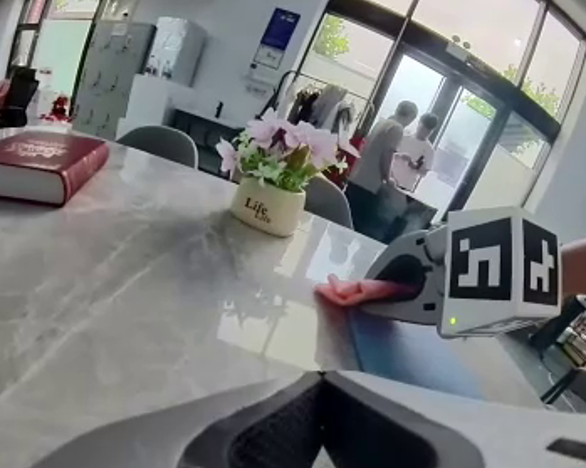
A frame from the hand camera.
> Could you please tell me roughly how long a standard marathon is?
About 42.2 kilometres
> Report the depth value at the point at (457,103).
269 centimetres
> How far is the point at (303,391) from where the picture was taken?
9 centimetres
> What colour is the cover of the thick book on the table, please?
Dark red
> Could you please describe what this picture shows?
A gripper device with black-and-white markers is at a glossy marble-patterned table holding a thick book and a potted plant, with two people standing near glass doors in the background.
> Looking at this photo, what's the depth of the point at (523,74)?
231 centimetres
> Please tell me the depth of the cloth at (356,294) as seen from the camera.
25 centimetres
